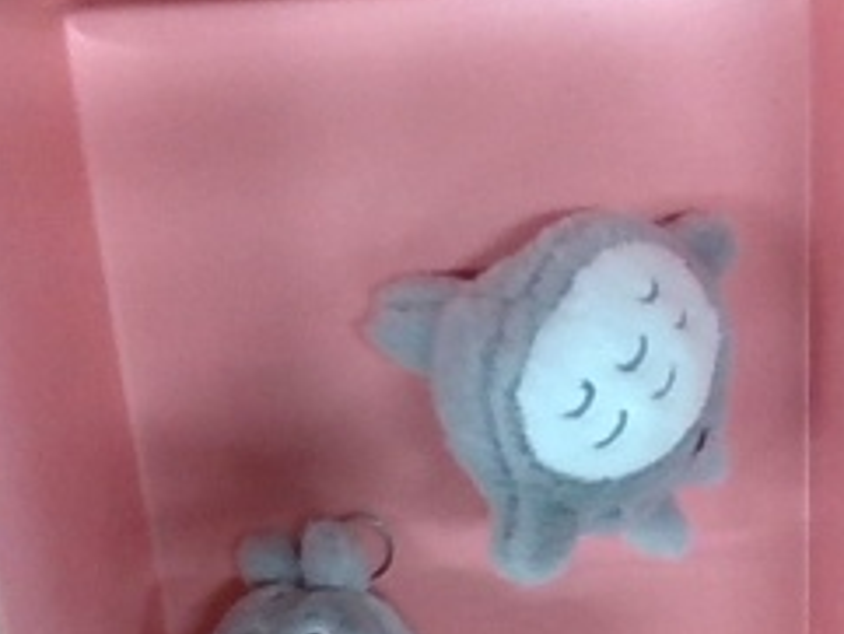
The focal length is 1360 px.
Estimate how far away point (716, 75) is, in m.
0.401
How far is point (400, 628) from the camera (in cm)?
42.8
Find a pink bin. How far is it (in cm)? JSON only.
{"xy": [169, 159], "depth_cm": 40.9}
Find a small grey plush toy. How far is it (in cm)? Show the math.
Position in the image: (576, 362)
Edge pixels: (452, 451), (730, 344)
Size in the image = sqrt((730 - 452)^2 + (451 - 344)^2) = 298 px
Real size ≈ 8.2 cm
Depth = focal length * real size / size in the image = 1360 * 8.2 / 298 = 37.4 cm
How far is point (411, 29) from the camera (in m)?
0.396
